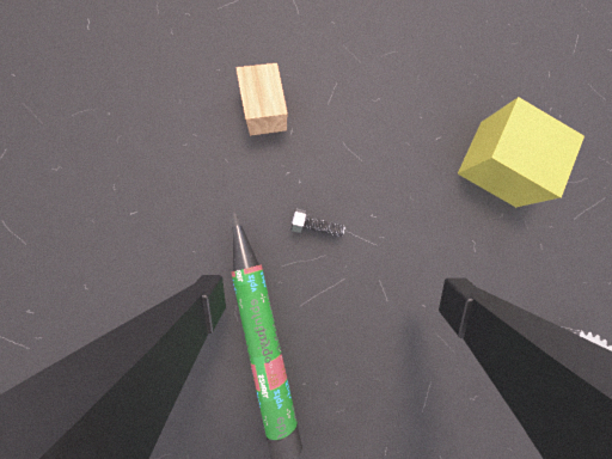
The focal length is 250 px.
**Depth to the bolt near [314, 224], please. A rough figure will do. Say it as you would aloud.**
fifteen centimetres

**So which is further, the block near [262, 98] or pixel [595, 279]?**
pixel [595, 279]

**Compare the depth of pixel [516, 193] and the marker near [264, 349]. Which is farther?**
pixel [516, 193]

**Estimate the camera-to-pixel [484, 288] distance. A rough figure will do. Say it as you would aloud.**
seventeen centimetres

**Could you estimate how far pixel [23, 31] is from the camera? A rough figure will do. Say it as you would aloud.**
fifteen centimetres

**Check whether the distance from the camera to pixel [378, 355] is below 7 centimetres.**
no

